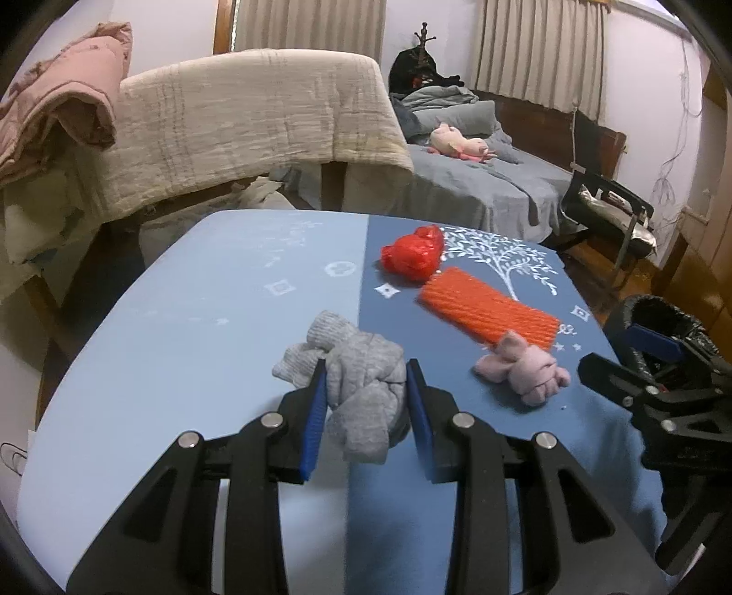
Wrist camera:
<question>Camera-to-knotted grey sock at (x=362, y=380) range?
a: 10.1cm
b: 6.7cm</question>
<answer>a: 10.1cm</answer>
<question>how far away is the spot at pixel (x=402, y=261) from the camera in this shot
a: 12.3cm
b: 5.6cm
c: 26.8cm
d: 58.6cm</question>
<answer>c: 26.8cm</answer>
<question>how far is it the spot at pixel (x=402, y=261) to the knotted grey sock at (x=362, y=380)
a: 18.4cm
b: 31.1cm</question>
<answer>a: 18.4cm</answer>
<question>Camera distance of the spot at pixel (x=182, y=454)?
a: 10.6cm
b: 2.9cm
c: 5.5cm</question>
<answer>c: 5.5cm</answer>
<question>Give the depth of the spot at pixel (x=234, y=208) relative to the camera.
a: 156.9cm
b: 341.4cm
c: 72.1cm
d: 743.0cm</question>
<answer>a: 156.9cm</answer>
<question>Depth to the spot at pixel (x=348, y=368), please.
a: 16.7cm
b: 10.4cm</question>
<answer>b: 10.4cm</answer>
